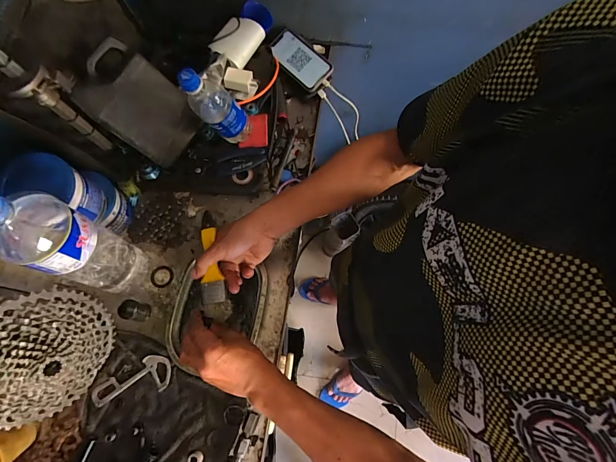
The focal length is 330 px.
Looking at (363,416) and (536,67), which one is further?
(363,416)

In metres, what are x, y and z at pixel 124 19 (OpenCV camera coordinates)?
(-0.355, -0.410, 0.635)

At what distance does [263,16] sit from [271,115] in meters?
0.229

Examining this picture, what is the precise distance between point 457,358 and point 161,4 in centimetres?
90.2

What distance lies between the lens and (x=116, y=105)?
537mm

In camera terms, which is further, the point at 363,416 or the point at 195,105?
the point at 363,416

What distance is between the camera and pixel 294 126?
0.737 m

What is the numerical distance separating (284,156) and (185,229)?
0.247 meters

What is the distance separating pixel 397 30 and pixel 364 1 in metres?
0.101

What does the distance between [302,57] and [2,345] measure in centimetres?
72.2

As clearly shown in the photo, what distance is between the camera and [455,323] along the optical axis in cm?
28.0

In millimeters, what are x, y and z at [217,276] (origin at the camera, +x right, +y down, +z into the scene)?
(-137, 69, 497)

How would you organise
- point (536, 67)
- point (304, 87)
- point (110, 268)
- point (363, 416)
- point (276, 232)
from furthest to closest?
point (363, 416) > point (304, 87) > point (110, 268) > point (276, 232) > point (536, 67)

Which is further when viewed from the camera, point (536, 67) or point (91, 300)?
point (91, 300)

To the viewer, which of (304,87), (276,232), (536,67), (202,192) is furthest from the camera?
(304,87)

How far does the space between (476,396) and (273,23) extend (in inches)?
30.90

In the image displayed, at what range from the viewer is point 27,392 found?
0.458 meters

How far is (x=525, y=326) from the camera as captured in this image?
211 millimetres

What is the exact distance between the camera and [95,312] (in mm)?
529

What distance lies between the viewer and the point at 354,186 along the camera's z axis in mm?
487

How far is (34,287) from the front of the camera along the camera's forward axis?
0.543 m

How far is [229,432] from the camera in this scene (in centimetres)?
52.7

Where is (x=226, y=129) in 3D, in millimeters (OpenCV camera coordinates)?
(-144, -180, 578)
